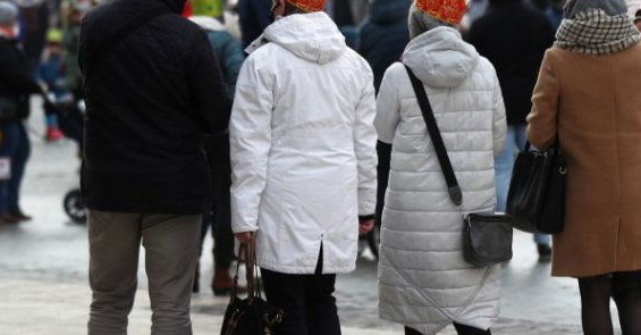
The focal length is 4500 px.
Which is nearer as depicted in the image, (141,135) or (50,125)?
(141,135)

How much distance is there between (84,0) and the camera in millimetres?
45141

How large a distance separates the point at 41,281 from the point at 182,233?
526 inches

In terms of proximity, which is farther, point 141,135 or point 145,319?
point 145,319

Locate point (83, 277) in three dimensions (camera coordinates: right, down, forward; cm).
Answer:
(-157, 73, 2993)

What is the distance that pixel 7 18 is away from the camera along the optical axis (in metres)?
37.1

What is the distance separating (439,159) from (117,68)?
4.81 ft

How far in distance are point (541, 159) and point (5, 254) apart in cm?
1617

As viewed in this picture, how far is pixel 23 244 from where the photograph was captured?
34.3 metres

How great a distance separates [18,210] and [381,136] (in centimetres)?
2072

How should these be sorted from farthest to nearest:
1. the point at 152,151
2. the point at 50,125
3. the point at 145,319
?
the point at 50,125 → the point at 145,319 → the point at 152,151

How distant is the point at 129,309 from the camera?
54.2 feet

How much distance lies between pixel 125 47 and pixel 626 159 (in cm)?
221

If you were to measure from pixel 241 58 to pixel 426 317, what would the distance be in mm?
9689

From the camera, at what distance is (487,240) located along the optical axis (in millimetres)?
16727

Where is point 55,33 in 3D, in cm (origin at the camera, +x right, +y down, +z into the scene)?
(-356, -179, 6038)

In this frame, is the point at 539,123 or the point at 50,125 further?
the point at 50,125

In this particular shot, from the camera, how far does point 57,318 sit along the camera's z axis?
83.0 ft

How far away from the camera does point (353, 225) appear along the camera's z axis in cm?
1664

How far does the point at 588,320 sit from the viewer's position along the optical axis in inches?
683

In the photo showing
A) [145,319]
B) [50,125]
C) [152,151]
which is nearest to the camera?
[152,151]

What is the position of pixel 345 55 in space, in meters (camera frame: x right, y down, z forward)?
(0.09, -0.42, 16.83)

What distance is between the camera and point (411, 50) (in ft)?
56.1
